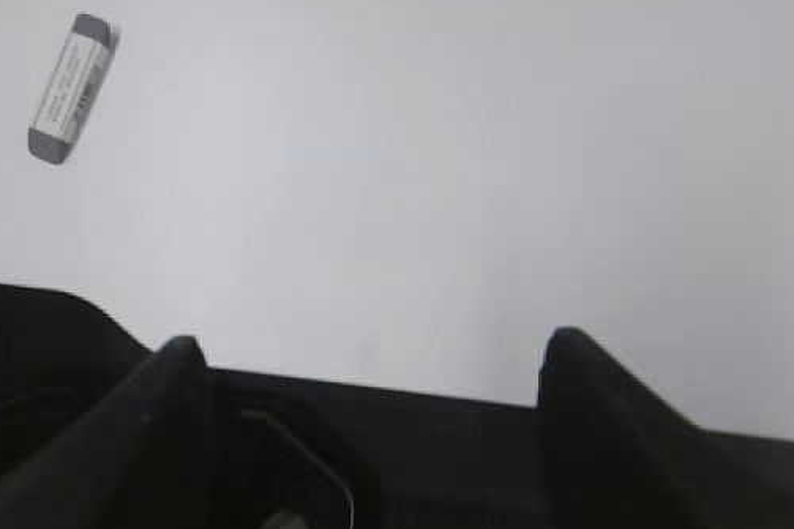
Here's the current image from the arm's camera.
Query: Forward distance along the gripper's axis, fingertips to the eraser at x=70, y=89?
Result: 23.9cm forward.
Query: Based on this wrist cam shot, is the eraser at x=70, y=89 left of where the TCP is now? Reply YES or NO.
Result: YES
